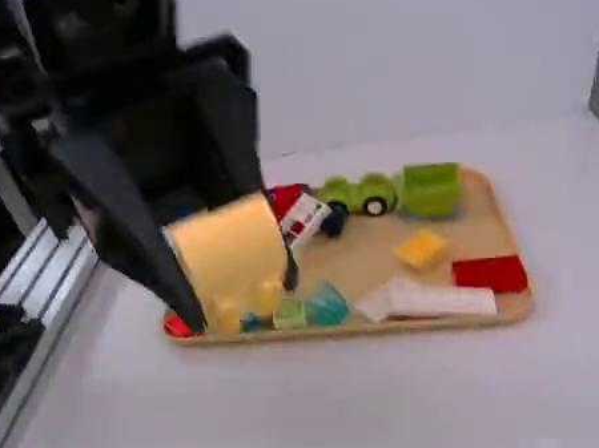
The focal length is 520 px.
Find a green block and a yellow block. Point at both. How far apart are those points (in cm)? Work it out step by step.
Green block: pixel (430, 193), depth ≈ 58.9 cm
Yellow block: pixel (425, 249), depth ≈ 55.8 cm
Offset across the image ≈ 6.8 cm
Depth offset = 58.9 − 55.8 = 3.1 cm
Total distance = √(offset across the image² + depth offset²) = √(6.8² + 3.1²) = 7.5 cm
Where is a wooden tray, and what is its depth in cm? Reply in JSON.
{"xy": [357, 262], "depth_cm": 59.6}
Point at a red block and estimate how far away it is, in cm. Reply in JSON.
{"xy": [498, 273], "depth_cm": 50.7}
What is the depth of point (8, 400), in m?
0.508
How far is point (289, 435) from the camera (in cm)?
45.2
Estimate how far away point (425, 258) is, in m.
0.550
